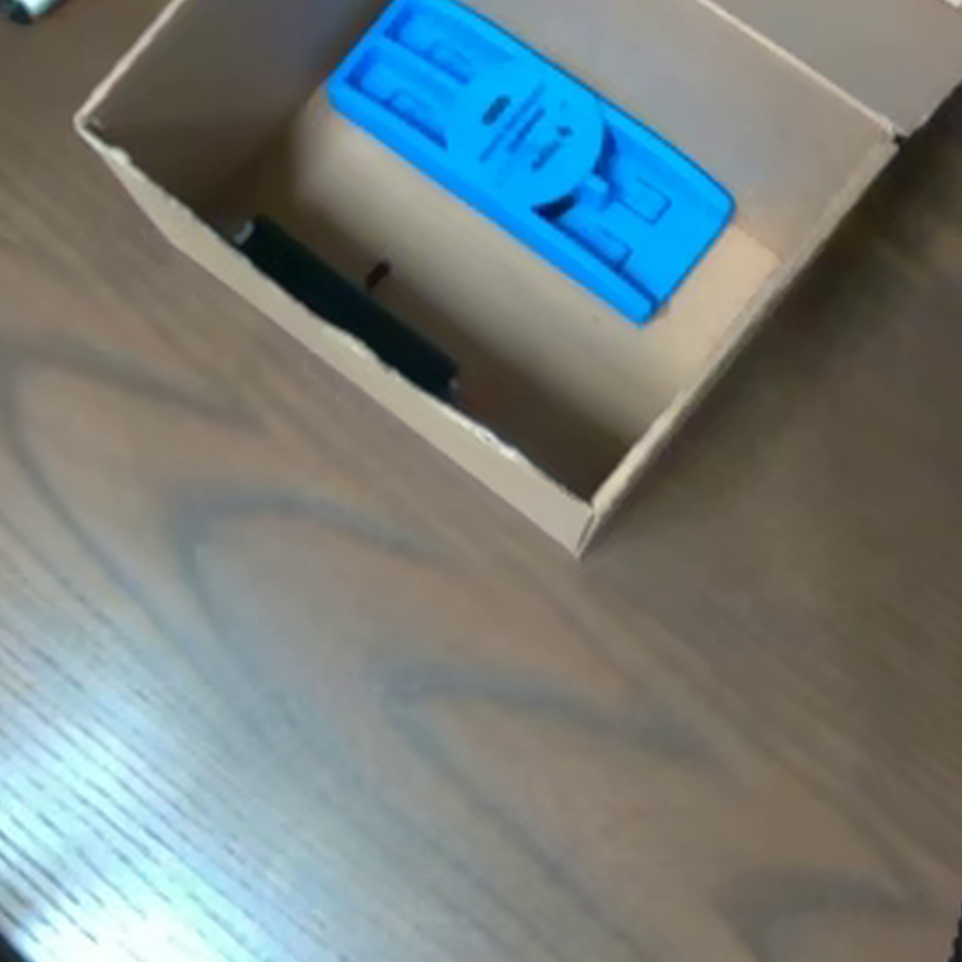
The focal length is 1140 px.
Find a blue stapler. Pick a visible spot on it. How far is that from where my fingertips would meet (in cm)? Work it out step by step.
Where the fingertips would meet: at (407, 944), depth ≈ 9.5 cm
Blue stapler: at (526, 145), depth ≈ 38.8 cm
Forward = object depth - fingertip depth = 38.8 - 9.5 = 29.3 cm
Right of the fingertips ≈ 4.0 cm
Down from the fingertips ≈ -16.5 cm
Distance = sqrt(forward^2 + right^2 + down^2) = sqrt(29.3^2 + 4.0^2 + (-16.5)^2) = 33.9 cm
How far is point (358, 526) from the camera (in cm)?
40.5
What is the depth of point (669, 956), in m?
0.376
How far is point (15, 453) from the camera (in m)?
0.420
